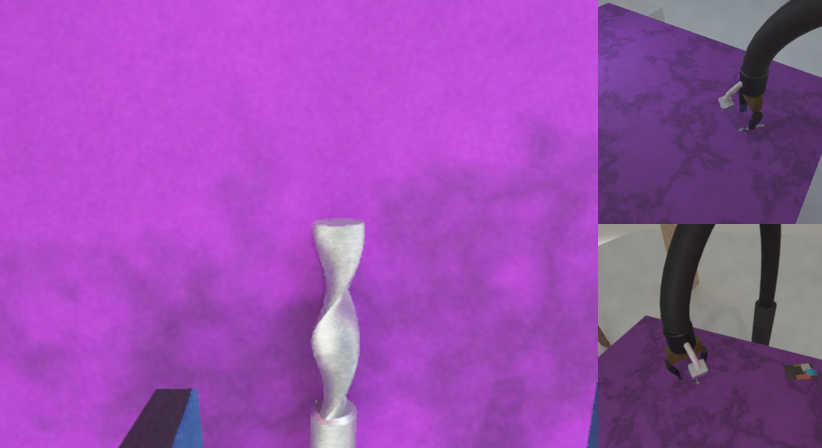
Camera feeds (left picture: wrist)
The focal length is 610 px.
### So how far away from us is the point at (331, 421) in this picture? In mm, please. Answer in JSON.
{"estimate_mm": 129}

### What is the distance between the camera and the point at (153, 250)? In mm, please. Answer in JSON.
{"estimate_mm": 129}

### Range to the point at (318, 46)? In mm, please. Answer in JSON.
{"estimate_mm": 112}

